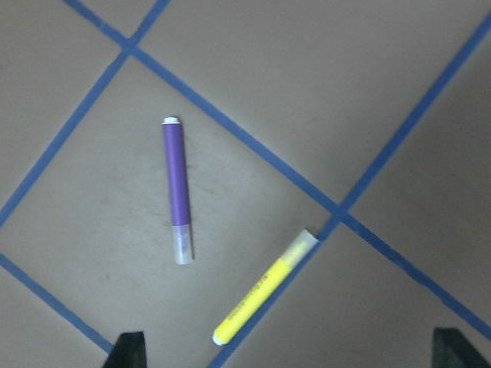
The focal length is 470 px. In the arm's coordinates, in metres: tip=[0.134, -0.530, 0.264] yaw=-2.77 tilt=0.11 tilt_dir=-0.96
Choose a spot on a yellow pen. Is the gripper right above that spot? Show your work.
Yellow pen: pixel (303, 243)
Going straight down, the gripper lands at: (274, 232)
Offset right in the image ≈ 0.026 m
Offset up in the image ≈ -0.009 m
Image right, in the arm's axes = (cos(yaw), sin(yaw)) = (cos(-2.77), sin(-2.77)) = (-0.932, -0.363)
Image up, in the arm's axes = (-sin(yaw), cos(yaw)) = (0.363, -0.932)
Move = offset right × image right + offset up × image up = 0.026 × (-0.932, -0.363) + (-0.009) × (0.363, -0.932) = (-0.027, -0.001) m
New position = tip + move = (0.134, -0.530) + (-0.027, -0.001) = (0.107, -0.531) m
Length of the move = √((-0.027)² + (-0.001)²) = 0.027 m
Lined up (within 0.02 m)? 0.027 ≥ 0.02, so no
